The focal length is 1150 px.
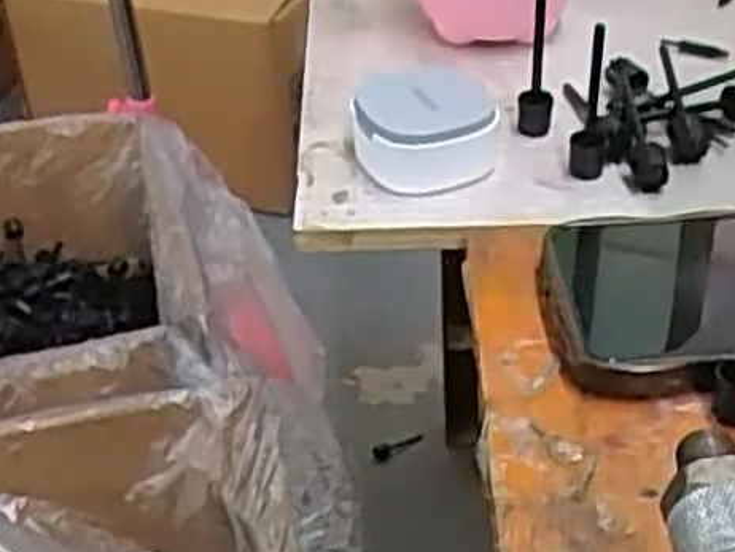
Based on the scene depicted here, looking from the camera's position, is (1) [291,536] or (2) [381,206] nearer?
(2) [381,206]

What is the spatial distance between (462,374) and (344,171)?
2.646 ft

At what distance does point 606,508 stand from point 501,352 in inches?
2.78

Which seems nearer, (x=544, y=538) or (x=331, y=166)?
(x=544, y=538)

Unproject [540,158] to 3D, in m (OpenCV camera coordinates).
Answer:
(0.071, -0.049, 0.470)

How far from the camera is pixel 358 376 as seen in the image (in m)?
1.39

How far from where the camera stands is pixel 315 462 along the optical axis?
2.224ft

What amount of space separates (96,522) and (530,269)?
455mm

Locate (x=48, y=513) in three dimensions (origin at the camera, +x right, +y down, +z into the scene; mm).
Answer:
(-202, 151, 754)

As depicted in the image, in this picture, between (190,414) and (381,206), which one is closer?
(381,206)

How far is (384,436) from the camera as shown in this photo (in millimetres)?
1320

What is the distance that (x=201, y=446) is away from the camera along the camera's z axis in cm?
73.9

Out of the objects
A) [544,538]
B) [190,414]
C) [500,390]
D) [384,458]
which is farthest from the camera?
[384,458]

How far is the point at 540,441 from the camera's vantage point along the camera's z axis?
0.34m

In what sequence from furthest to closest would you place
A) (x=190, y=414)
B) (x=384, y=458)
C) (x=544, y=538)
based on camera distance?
(x=384, y=458), (x=190, y=414), (x=544, y=538)

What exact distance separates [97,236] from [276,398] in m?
0.42

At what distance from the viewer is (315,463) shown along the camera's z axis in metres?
0.68

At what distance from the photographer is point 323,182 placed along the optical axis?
0.46 meters

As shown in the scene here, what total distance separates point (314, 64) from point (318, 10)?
8.9 centimetres

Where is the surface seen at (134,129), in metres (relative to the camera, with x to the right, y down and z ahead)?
(-0.199, -0.126, 1.012)

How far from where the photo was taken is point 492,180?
1.513 feet

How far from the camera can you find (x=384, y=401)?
1.36m

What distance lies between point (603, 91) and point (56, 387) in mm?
449
